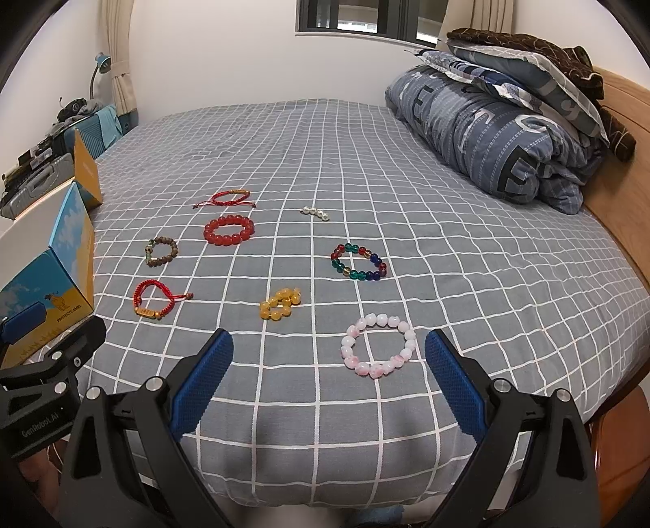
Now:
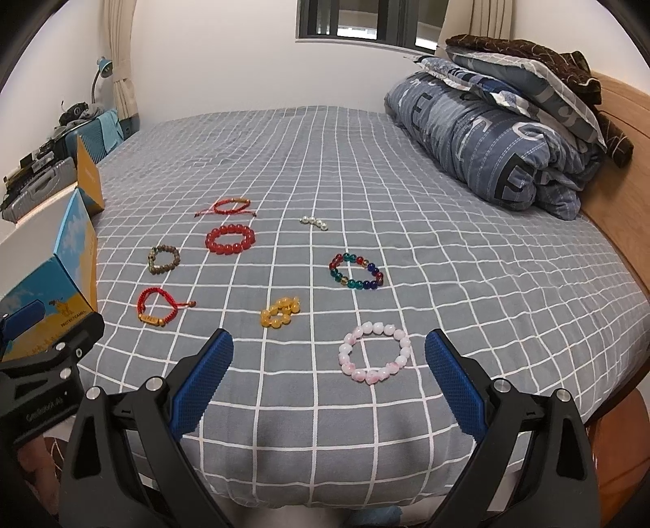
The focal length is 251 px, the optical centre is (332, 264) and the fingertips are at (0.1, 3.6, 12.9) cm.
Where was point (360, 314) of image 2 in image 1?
[363, 305]
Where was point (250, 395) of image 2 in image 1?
[249, 391]
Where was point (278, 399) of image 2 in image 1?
[278, 394]
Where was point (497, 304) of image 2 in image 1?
[503, 297]
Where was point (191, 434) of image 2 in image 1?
[191, 433]
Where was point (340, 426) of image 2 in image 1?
[343, 423]
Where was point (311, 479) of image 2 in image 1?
[313, 478]
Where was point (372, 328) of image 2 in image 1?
[375, 320]
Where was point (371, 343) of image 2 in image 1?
[375, 336]
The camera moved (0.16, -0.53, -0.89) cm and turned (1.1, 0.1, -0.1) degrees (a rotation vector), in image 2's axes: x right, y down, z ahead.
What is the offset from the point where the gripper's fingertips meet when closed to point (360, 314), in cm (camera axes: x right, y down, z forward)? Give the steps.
In image 1: (363, 305)
Lens distortion: small
Corrected for the turn = (363, 305) rotated by (-1.1, -0.1, 0.1) degrees = (363, 310)
Shift in y = 310 - 314 = -4 px, too small to triangulate
Estimated depth ~ 26.5 cm
Right of the camera ~ 3.1 cm
Down from the camera ~ 5.4 cm
From the fingertips = (right, down, depth) - fingertips = (3.1, 5.4, 26.5) - (0.1, 3.6, 12.9) = (3.0, 1.8, 13.6) cm
Between the fingers? no
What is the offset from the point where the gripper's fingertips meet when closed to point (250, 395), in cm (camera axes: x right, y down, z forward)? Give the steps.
In image 1: (249, 391)
Lens distortion: too large to triangulate
Estimated depth ~ 18.4 cm
Right of the camera ~ -6.9 cm
Down from the camera ~ 11.2 cm
From the fingertips = (right, down, depth) - fingertips = (-6.9, 11.2, 18.4) - (0.1, 3.6, 12.9) = (-7.0, 7.6, 5.5) cm
Between the fingers? no
